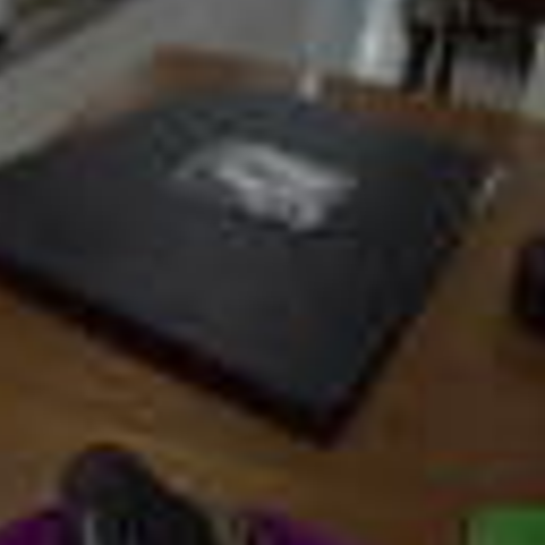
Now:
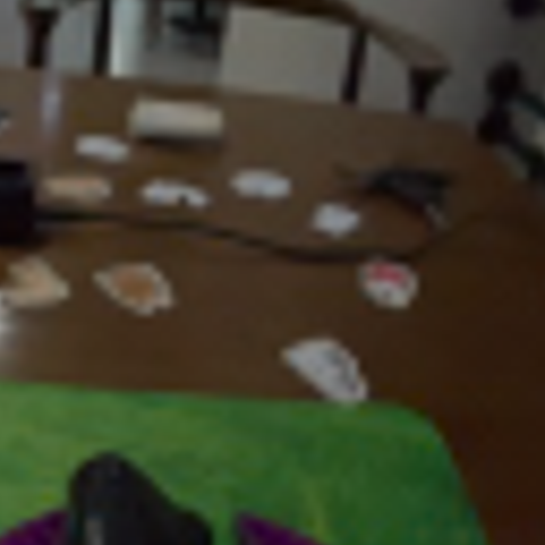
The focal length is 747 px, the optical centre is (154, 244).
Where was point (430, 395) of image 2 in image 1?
out of view
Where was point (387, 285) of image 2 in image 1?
out of view
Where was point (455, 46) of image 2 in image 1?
out of view
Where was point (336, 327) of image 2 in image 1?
out of view
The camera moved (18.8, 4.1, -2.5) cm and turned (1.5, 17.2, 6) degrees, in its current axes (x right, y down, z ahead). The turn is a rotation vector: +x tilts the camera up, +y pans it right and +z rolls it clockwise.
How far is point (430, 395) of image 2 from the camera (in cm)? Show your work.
In image 1: out of view, so can't triangulate
Estimated depth ~ 30.7 cm
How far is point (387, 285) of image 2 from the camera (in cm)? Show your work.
In image 1: out of view, so can't triangulate
Estimated depth ~ 39.0 cm
